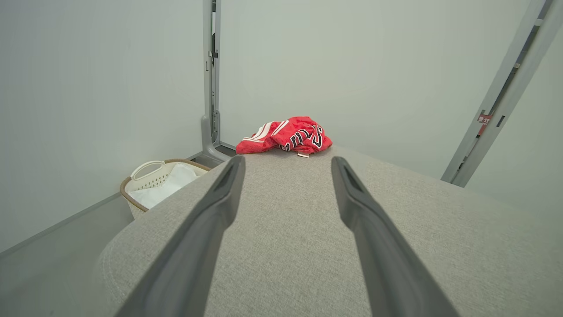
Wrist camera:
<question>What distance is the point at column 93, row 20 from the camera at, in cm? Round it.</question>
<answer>49 centimeters</answer>
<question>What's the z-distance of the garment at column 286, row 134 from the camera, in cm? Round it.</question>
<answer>46 centimeters</answer>
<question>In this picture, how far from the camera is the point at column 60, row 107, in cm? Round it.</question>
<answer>49 centimeters</answer>
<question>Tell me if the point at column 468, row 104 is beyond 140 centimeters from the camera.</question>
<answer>no</answer>
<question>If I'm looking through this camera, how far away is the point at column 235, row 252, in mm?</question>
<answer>255 millimeters</answer>
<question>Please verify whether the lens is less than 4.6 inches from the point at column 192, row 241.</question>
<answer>yes</answer>
